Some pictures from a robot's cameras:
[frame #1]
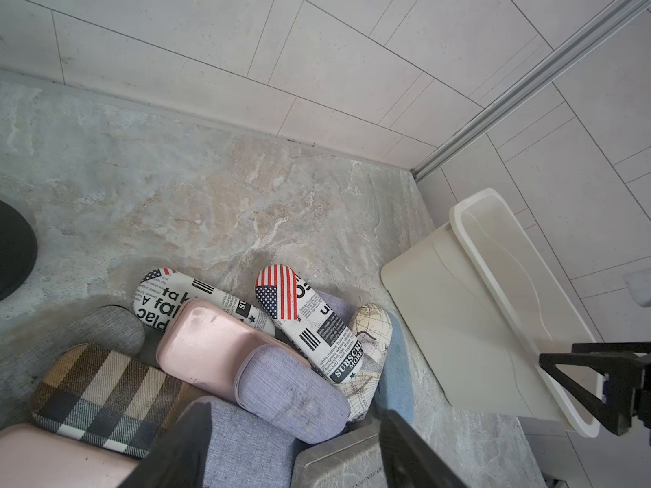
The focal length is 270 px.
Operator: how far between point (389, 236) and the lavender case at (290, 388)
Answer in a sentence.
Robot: My estimate is 39.4 centimetres.
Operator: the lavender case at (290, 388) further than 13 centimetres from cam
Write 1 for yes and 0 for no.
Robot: 1
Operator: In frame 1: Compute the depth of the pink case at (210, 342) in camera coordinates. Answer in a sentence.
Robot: It's 25.1 centimetres away.
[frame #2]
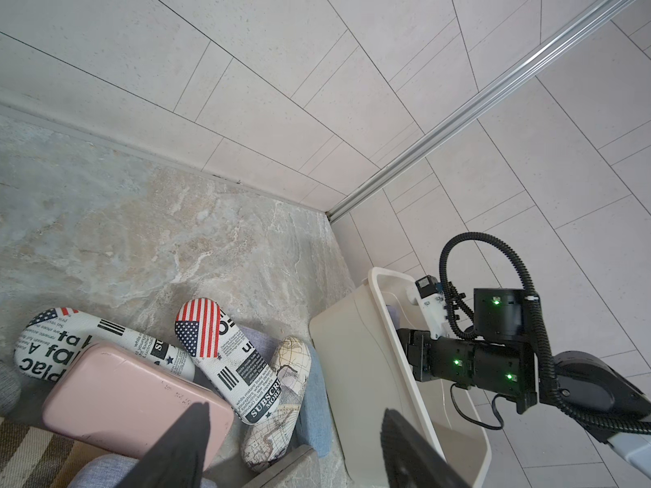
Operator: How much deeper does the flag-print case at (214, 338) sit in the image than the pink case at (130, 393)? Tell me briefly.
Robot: By about 8.6 centimetres.
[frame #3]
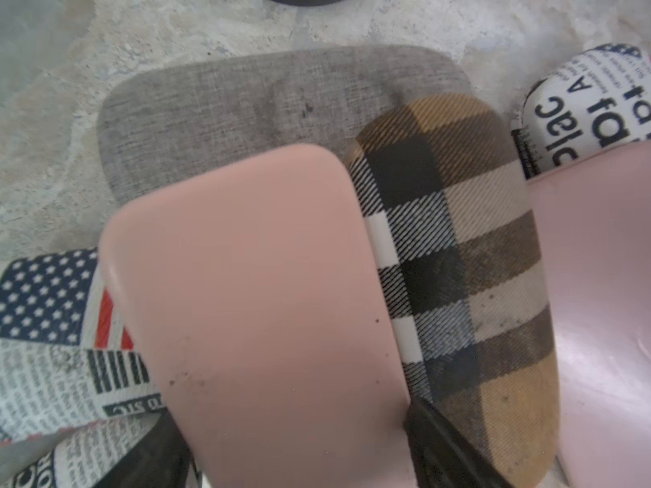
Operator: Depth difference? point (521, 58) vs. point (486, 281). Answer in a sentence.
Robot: Depth difference is 7.3 centimetres.
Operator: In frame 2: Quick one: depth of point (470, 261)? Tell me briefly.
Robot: Roughly 66.6 centimetres from the viewpoint.
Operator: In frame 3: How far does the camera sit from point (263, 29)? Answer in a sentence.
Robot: Point (263, 29) sits about 13.9 centimetres away.
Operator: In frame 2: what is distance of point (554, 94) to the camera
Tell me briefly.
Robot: 61.1 centimetres or so.
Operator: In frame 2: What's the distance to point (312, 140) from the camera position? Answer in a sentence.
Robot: I'd say 58.6 centimetres.
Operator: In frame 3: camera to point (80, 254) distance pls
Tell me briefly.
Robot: Close to 8.4 centimetres.
